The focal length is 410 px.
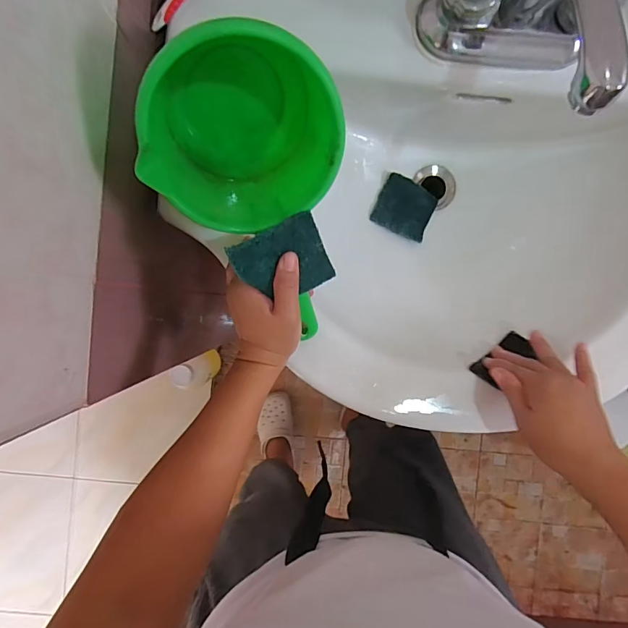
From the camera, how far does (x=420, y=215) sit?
1.783 feet

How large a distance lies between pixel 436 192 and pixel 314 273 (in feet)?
0.978

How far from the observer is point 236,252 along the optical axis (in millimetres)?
314

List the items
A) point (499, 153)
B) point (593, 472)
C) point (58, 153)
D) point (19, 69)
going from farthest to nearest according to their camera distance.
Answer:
point (499, 153) > point (593, 472) > point (58, 153) > point (19, 69)

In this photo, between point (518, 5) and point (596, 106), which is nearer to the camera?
point (596, 106)

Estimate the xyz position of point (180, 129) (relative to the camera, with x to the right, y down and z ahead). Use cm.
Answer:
(-11.7, -16.2, 36.2)

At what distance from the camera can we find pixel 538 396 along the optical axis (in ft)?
1.175

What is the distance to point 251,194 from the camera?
1.176 ft

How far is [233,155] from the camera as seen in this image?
1.303 ft

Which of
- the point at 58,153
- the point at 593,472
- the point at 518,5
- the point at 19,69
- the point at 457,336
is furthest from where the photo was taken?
the point at 457,336

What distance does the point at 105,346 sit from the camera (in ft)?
1.159

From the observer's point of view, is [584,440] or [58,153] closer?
[58,153]

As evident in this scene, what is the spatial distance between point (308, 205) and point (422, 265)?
25.6 centimetres

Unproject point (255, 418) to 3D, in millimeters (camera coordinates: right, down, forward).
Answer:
(-51, 91, 358)

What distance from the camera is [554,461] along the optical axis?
339mm

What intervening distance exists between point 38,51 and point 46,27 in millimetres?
17

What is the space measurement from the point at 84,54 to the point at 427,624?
395mm

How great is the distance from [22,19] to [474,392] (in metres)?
0.451

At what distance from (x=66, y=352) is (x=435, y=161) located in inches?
19.08

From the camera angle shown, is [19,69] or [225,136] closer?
[19,69]

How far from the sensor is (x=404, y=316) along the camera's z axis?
498mm

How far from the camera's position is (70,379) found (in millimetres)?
306

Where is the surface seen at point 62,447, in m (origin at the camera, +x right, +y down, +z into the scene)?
(-0.715, 0.379, 1.173)
